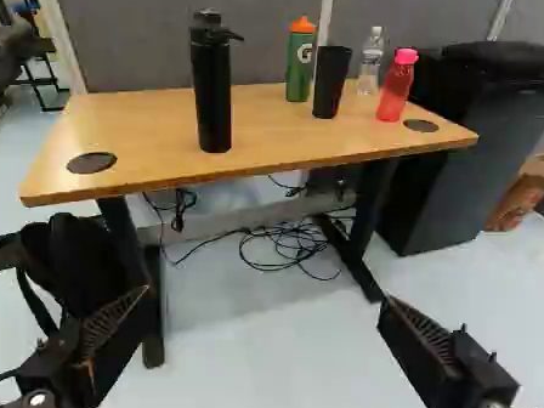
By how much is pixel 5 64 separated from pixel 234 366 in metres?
2.842

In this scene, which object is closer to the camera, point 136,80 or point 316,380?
point 316,380

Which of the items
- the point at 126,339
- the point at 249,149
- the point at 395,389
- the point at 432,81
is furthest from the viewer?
the point at 432,81

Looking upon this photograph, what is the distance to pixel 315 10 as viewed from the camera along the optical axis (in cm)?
109.4

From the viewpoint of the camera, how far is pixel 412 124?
850mm

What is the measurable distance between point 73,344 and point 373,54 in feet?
3.602

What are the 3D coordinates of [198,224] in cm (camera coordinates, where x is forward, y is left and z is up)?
(139.2, 35.7, -10.1)

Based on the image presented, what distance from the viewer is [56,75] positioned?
352.7cm

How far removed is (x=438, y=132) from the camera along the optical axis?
81.0 centimetres

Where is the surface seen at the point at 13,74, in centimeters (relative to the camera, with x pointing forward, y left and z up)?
(240.0, 211.6, 105.4)

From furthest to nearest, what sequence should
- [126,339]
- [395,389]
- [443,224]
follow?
[443,224], [395,389], [126,339]

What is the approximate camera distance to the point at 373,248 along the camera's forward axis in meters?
1.466

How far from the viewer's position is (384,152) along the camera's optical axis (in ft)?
2.349

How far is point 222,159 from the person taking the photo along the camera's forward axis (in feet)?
2.091

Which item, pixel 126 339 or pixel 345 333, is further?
pixel 345 333

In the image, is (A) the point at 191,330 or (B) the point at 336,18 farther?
(B) the point at 336,18

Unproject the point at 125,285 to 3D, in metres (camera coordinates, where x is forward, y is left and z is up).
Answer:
(1.004, 0.527, -0.296)

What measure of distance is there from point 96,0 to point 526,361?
183.9 cm

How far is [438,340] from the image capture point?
13.1 cm

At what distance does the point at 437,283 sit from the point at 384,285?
9.82 inches

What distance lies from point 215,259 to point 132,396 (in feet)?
2.041

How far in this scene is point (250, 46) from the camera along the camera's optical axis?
3.568ft

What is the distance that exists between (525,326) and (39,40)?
153.57 inches
